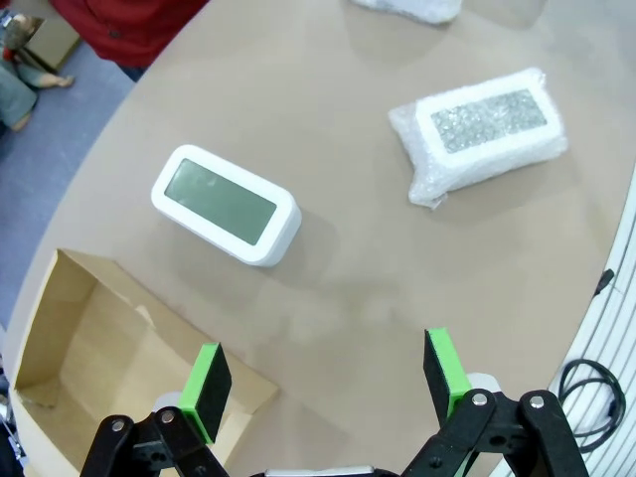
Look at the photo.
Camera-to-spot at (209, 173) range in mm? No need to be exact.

315

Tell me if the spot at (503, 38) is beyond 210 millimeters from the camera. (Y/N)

Y

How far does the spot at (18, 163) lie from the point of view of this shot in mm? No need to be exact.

1623

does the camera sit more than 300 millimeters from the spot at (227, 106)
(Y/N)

Y

